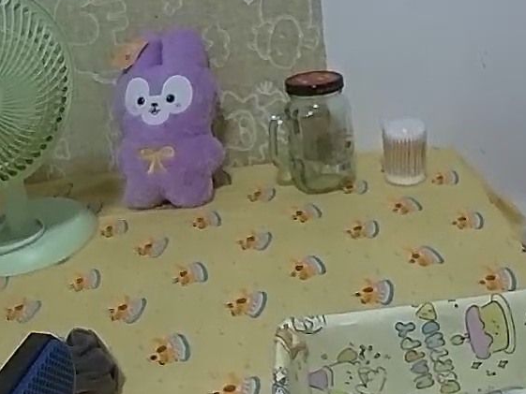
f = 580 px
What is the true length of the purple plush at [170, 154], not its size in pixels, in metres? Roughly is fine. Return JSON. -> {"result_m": 0.22}
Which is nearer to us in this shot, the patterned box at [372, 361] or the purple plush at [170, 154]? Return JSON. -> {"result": "patterned box"}
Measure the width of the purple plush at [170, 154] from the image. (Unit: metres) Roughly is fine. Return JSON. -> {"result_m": 0.12}
